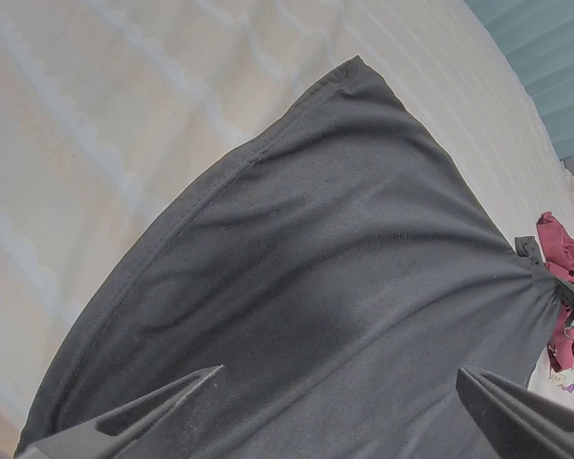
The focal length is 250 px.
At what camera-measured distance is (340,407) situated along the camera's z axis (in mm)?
156

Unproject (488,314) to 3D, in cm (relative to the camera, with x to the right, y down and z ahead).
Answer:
(26.1, 11.0, 24.8)

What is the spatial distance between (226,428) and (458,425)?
268 mm

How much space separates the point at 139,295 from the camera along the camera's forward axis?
0.13 meters

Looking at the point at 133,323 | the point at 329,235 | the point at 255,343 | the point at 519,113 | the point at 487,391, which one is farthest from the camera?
the point at 519,113

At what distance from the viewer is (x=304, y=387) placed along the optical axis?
0.494 ft

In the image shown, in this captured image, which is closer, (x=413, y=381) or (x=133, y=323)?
(x=133, y=323)

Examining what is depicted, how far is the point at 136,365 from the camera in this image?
11.9 cm

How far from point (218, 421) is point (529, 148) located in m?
0.89

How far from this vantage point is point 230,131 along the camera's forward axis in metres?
0.17

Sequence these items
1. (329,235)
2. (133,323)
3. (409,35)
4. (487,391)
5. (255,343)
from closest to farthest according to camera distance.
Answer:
(487,391)
(133,323)
(255,343)
(329,235)
(409,35)

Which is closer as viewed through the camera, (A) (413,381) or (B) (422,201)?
(A) (413,381)

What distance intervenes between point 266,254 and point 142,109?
12.9cm

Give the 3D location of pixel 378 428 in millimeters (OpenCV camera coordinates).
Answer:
(69, 167, 162)

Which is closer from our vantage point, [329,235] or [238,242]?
[238,242]

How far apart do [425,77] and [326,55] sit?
18.5 cm

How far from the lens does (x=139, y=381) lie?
0.12m

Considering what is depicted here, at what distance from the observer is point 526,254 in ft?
1.03

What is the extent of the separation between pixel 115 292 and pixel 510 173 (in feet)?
2.01

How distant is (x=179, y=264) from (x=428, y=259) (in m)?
0.21

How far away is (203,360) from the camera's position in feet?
0.43

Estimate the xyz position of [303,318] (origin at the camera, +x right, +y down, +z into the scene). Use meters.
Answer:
(0.010, 0.059, 0.161)

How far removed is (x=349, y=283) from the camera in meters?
0.18
